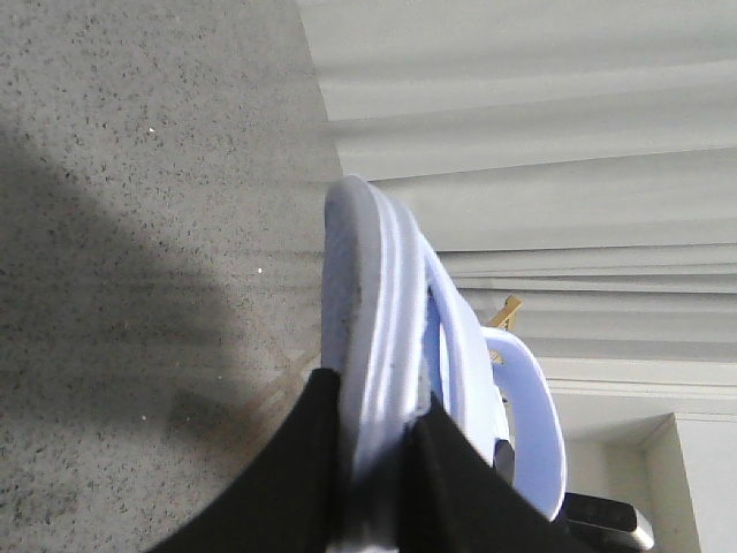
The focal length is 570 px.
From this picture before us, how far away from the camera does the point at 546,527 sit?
68 mm

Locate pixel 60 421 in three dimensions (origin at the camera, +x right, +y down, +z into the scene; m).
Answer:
(-0.135, 0.073, 0.251)

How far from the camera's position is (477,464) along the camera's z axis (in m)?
0.08

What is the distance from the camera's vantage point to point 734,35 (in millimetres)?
593

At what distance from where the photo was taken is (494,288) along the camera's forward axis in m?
1.08

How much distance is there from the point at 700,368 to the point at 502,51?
92.0 centimetres

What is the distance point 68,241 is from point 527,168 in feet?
2.18

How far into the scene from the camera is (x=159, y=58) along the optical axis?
32.7 centimetres

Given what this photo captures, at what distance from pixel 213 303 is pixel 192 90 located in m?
0.14

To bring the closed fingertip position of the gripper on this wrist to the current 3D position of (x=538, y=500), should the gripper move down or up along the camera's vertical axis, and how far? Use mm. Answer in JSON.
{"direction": "down", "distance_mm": 81}

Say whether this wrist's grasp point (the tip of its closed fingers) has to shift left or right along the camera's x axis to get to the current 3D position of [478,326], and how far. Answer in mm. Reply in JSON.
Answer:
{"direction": "right", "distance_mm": 32}

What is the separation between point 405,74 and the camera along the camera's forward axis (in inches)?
26.02

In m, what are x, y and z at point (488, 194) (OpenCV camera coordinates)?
(0.178, -0.088, 0.842)

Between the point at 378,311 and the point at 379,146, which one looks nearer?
the point at 378,311

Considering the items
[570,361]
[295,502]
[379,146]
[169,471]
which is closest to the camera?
[295,502]

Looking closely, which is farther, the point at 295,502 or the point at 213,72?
the point at 213,72

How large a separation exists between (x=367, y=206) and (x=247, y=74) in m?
0.37

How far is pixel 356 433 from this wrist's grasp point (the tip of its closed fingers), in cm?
2.5

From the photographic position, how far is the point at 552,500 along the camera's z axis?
0.876 feet

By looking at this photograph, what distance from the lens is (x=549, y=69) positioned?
0.64 m

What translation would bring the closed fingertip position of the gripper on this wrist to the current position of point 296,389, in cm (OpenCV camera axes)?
(-7.5, 10.9, 47.3)

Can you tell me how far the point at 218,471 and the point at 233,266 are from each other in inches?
5.82

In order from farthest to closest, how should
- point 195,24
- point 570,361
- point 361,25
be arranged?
1. point 570,361
2. point 361,25
3. point 195,24

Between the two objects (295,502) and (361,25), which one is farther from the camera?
(361,25)

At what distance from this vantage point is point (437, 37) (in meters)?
0.63

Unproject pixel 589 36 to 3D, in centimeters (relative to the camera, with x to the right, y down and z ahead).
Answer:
(23.5, -23.2, 61.1)

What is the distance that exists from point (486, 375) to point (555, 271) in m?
0.87
